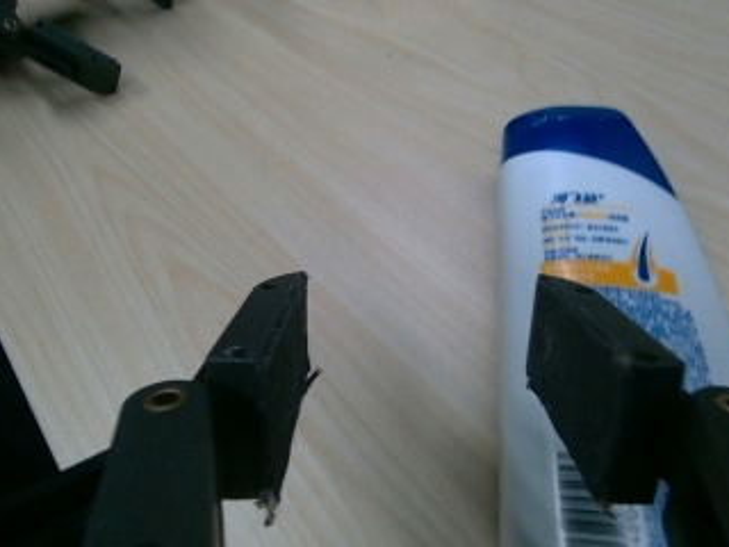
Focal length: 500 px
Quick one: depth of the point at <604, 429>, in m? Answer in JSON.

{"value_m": 0.072}

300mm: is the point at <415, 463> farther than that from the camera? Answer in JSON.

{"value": false}

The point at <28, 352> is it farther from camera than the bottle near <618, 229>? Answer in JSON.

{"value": true}

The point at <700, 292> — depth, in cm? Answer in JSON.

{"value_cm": 13.0}

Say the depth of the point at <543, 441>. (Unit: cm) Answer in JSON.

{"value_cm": 12.2}

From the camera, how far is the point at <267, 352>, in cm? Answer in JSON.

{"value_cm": 7.2}

